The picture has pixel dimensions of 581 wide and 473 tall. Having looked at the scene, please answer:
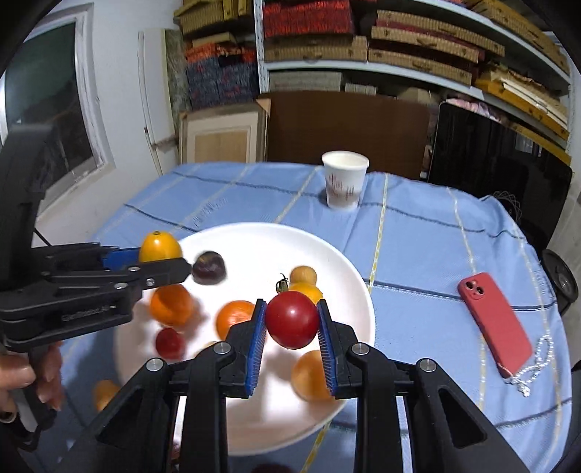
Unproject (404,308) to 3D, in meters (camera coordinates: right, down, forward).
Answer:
(0.127, 0.078, 0.219)

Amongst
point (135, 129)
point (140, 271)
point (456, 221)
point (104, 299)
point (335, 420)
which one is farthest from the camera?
point (135, 129)

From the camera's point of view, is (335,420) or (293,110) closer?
(335,420)

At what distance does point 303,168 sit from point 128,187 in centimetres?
120.6

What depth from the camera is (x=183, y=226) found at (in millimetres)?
355

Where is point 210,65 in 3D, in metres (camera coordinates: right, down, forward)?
(-0.518, -1.123, 1.099)

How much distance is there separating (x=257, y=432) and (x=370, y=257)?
0.789 ft

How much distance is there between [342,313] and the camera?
0.20 m

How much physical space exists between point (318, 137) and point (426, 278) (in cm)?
102.1

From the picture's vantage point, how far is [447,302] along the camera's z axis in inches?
8.49

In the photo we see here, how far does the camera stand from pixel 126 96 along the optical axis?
869 mm

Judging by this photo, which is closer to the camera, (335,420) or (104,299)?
(104,299)

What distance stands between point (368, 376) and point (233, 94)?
1.52m

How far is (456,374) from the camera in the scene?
14.8 centimetres

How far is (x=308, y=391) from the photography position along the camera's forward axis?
136mm

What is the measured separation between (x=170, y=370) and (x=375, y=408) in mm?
72

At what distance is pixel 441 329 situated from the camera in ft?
0.63

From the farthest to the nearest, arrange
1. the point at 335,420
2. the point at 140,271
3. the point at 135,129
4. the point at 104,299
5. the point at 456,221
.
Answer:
the point at 135,129 → the point at 456,221 → the point at 335,420 → the point at 140,271 → the point at 104,299

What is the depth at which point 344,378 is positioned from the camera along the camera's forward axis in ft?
0.21

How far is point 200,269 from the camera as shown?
0.803 ft

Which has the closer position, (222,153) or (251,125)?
(251,125)

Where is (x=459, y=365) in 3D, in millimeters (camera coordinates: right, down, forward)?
(175, 129, 154)

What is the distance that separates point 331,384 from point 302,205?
338 mm
